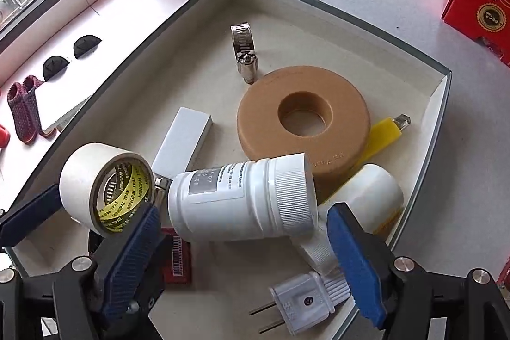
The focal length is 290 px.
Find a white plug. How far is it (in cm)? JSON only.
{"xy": [305, 300], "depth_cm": 13.2}
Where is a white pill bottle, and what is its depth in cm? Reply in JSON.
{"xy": [264, 198], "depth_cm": 12.2}
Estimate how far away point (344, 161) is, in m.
0.15
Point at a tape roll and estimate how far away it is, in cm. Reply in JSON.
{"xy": [118, 179], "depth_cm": 15.2}
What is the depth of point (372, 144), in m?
0.17
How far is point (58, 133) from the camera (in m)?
0.84
